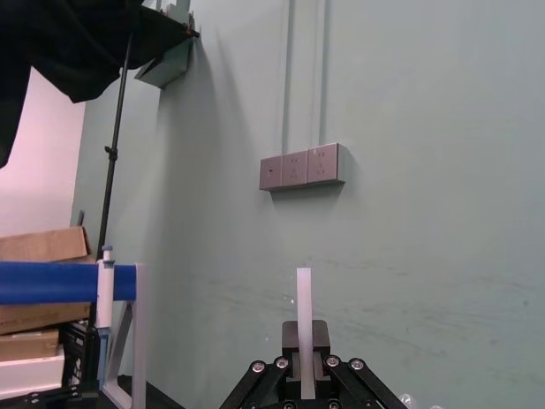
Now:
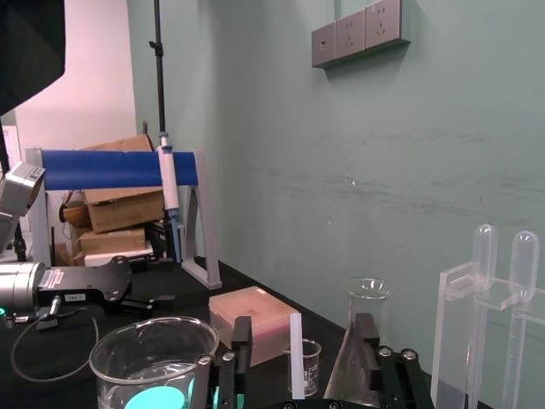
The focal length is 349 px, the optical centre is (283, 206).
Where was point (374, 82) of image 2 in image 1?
[314, 211]
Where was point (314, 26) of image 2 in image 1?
[264, 156]
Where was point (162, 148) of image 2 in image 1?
[104, 263]
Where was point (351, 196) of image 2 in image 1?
[290, 314]
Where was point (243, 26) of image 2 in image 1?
[198, 142]
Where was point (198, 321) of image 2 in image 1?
out of view
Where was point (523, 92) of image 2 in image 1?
[435, 238]
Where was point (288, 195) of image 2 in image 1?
[226, 307]
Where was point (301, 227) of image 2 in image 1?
[237, 342]
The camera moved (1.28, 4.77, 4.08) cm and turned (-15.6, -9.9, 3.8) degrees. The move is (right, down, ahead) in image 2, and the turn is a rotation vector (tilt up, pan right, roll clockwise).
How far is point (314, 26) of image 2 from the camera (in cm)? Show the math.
Same point in image 1: (264, 156)
Lens distortion: small
Without the rotation = (264, 156) rotated by (15.6, 9.9, -3.8) degrees = (319, 51)
Parallax in y = 51 - 26 = 25 px
Pixels from centre = 51 - 206 = -155 px
Depth = (focal length * move down - pixels from centre * move ahead) / parallax = (349 * 4.77 - (-155) * 4.08) / 25 = (1664.73 - (-632.4)) / 25 = 2297.13 / 25 = 91.9 cm
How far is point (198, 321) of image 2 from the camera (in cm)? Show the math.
Same point in image 1: out of view, so can't triangulate
Depth ~ 31.1 cm
